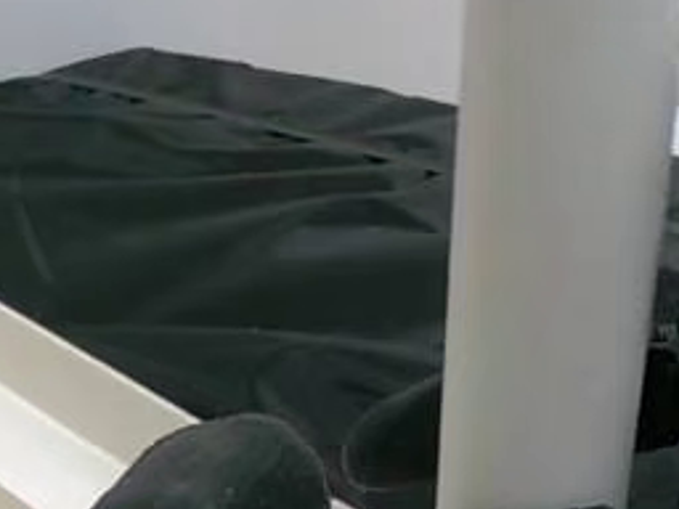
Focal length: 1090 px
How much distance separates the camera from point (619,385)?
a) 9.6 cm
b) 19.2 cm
b)

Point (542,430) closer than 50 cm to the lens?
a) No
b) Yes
b)

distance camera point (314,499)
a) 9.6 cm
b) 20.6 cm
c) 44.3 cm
a)

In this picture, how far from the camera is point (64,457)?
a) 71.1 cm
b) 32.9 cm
b)

